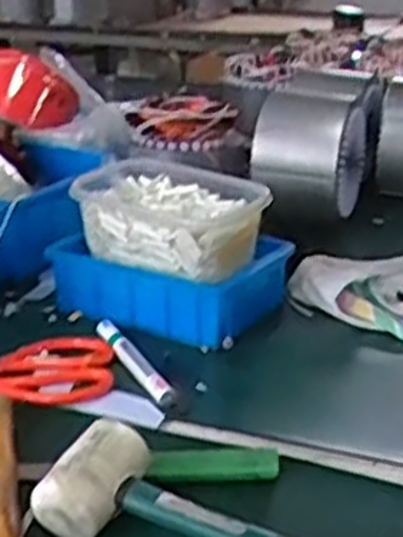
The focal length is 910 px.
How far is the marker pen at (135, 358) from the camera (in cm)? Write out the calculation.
Opposite edges: (98, 322), (173, 404)
Real size parallel to the image plane ≈ 9.1 cm
Apparent size = √((173 - 98)² + (404 - 322)²) = 111 px
Distance from the camera = focal length × real size / apparent size = 910 × 9.1 / 111 = 74.6 cm
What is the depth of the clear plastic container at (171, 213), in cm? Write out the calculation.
Opposite edges: (69, 194), (258, 236)
Real size parallel to the image plane ≈ 18.0 cm
Apparent size = √((258 - 69)² + (236 - 194)²) = 194 px
Distance from the camera = focal length × real size / apparent size = 910 × 18.0 / 194 = 84.4 cm
